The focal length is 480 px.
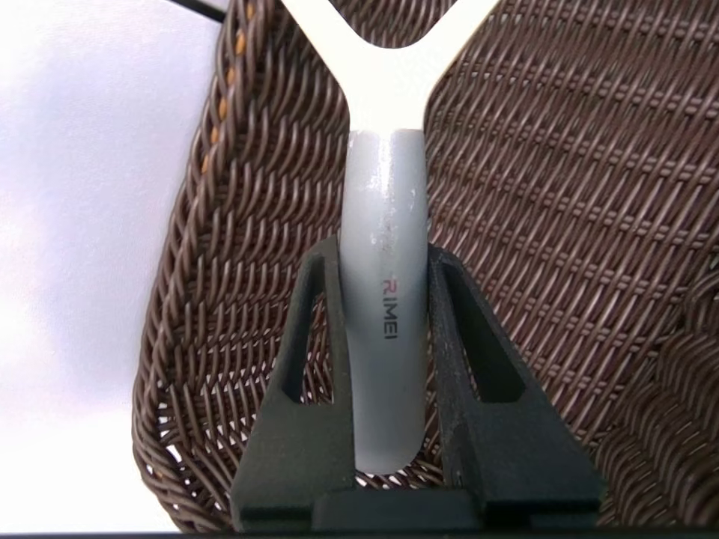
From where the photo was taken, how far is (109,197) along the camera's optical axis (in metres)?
0.168

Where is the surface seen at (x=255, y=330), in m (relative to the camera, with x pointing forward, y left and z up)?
(0.217, 0.047, -0.028)

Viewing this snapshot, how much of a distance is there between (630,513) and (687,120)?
135 mm

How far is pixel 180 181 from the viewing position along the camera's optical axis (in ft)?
0.591

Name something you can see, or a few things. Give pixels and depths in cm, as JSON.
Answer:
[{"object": "peeler", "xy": [386, 202], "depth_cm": 13.1}]

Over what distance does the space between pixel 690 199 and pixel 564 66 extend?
7.0cm

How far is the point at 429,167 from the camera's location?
228 mm

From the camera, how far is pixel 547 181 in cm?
19.9

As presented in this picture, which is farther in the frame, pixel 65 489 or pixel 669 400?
pixel 65 489

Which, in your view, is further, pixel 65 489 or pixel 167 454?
pixel 65 489

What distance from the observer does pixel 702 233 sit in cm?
17.2

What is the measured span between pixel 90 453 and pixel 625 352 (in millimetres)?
236

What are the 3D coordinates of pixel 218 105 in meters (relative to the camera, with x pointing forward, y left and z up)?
(0.164, 0.048, 0.056)

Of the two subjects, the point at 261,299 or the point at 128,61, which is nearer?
the point at 128,61

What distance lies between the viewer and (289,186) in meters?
0.194

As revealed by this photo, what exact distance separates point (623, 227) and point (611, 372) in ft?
0.183

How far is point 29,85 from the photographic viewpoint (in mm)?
138

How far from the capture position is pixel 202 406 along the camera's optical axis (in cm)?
21.1
